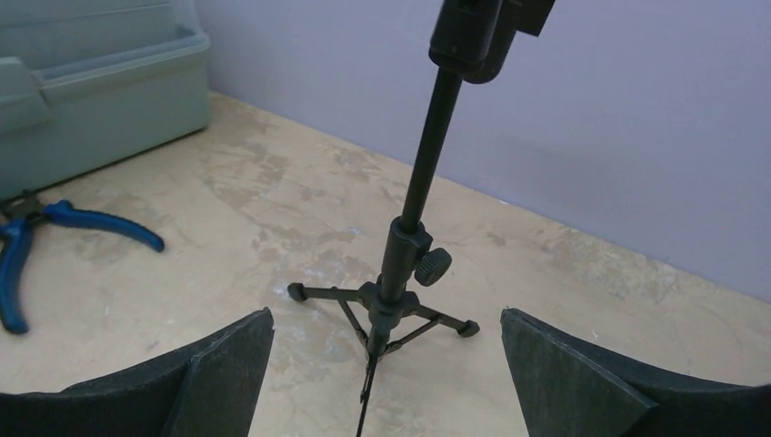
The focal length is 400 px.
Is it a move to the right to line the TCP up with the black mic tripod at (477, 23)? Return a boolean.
True
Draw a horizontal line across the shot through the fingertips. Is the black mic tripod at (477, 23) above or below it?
Above
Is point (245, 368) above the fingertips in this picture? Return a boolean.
False
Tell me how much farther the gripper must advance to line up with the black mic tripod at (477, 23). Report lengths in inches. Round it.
2
